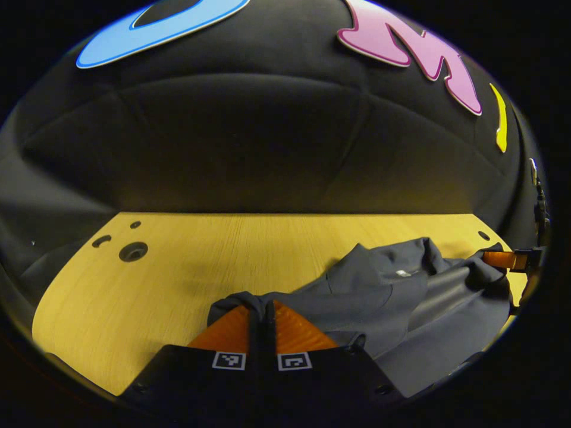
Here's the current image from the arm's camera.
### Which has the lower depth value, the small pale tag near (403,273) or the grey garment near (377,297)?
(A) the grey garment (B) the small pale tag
(A) the grey garment

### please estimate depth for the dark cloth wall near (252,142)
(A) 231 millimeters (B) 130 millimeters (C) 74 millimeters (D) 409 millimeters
(A) 231 millimeters

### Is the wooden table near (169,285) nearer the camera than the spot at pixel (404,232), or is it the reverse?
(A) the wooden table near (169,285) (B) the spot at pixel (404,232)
(A) the wooden table near (169,285)

